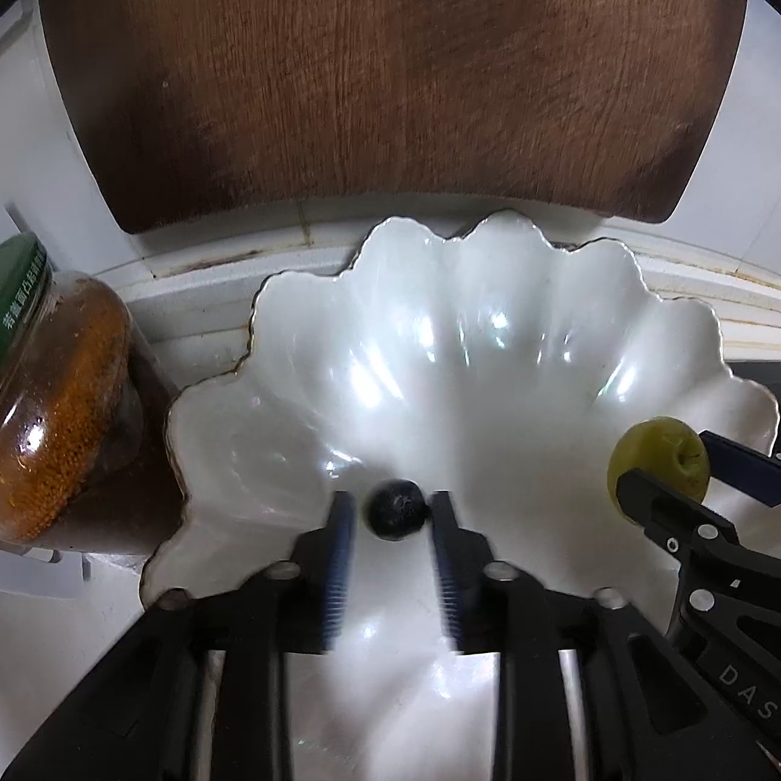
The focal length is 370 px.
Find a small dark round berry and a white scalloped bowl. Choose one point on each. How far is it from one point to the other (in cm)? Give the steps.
Small dark round berry: pixel (399, 511), depth ~ 11.6 cm
White scalloped bowl: pixel (486, 337), depth ~ 18.9 cm
Gap in the image plane ~ 8.6 cm
Depth gap = 18.9 - 11.6 = 7.3 cm
Total distance = sqrt(gap in the image plane**2 + depth gap**2) = sqrt(8.6**2 + 7.3**2) = 11.3 cm
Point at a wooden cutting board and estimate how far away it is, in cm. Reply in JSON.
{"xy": [396, 103], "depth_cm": 9.5}
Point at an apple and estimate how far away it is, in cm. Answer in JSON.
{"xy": [657, 451], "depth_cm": 11.6}
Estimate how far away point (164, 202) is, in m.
0.116
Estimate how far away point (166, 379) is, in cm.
12.7
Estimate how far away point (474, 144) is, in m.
0.110
